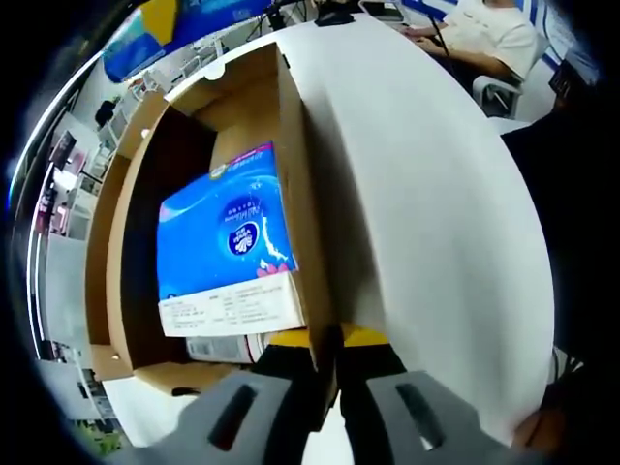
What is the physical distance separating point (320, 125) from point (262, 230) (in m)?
0.15

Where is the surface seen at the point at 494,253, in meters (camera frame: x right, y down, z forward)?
(0.146, 0.015, 0.130)

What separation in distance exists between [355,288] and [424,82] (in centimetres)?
27.2

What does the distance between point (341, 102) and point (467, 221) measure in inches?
7.39

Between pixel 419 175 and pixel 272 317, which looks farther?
pixel 419 175

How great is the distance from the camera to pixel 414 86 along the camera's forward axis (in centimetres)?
19.3

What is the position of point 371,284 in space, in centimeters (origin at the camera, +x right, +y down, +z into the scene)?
(3.5, 3.6, 14.8)

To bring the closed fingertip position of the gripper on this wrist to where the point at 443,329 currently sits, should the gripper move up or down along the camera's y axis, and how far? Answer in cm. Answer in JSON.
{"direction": "down", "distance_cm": 2.2}

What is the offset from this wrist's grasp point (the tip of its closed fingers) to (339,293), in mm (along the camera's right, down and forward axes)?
(14, -7, 26)

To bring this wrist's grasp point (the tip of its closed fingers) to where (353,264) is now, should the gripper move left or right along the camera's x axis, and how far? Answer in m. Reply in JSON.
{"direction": "right", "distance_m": 0.025}

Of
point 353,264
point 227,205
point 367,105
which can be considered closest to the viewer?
point 227,205

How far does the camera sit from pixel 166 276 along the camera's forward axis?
4.96 inches

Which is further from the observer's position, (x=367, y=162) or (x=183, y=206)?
(x=367, y=162)

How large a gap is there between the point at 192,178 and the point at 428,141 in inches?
10.21

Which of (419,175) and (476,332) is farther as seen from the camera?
(419,175)

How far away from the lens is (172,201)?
14.4cm

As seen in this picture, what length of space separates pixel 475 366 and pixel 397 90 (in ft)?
1.00

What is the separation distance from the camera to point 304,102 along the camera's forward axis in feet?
0.71

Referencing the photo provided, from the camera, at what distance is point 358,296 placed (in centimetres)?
14.8

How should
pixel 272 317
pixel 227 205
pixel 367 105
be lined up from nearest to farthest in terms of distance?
1. pixel 272 317
2. pixel 227 205
3. pixel 367 105

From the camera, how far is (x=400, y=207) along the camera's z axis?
159 mm

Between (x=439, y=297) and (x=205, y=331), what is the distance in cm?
16.7

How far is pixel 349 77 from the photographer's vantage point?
218mm

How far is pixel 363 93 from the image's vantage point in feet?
0.67

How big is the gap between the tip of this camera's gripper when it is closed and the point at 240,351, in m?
0.07

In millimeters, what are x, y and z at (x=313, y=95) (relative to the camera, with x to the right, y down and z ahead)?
(-14, -181, 219)

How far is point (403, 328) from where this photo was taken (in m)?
0.13
